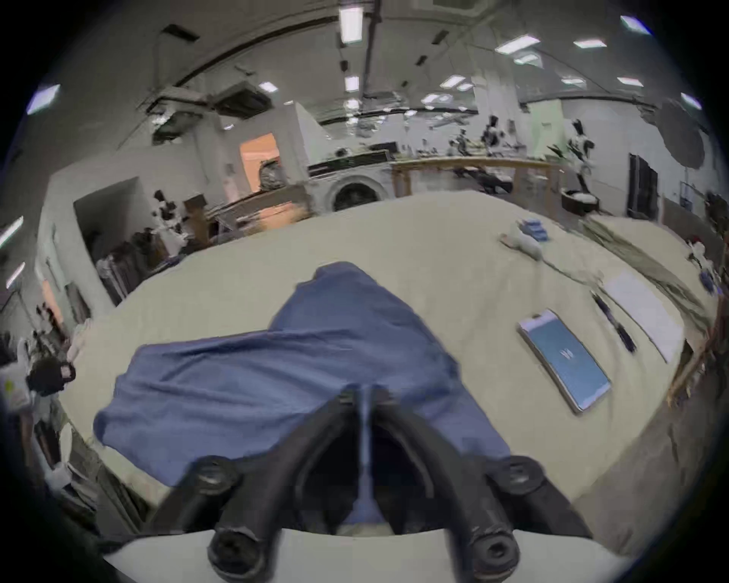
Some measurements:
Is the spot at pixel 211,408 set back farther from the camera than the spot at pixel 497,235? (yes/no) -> no
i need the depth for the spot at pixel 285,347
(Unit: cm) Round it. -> about 30 centimetres
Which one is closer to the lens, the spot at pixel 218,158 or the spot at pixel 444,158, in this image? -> the spot at pixel 444,158
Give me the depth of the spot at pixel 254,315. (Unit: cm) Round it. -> about 39 centimetres
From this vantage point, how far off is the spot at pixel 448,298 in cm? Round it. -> about 33 centimetres
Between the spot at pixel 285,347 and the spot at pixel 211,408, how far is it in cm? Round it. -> about 15 centimetres
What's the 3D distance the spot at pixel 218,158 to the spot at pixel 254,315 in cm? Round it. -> about 667 centimetres
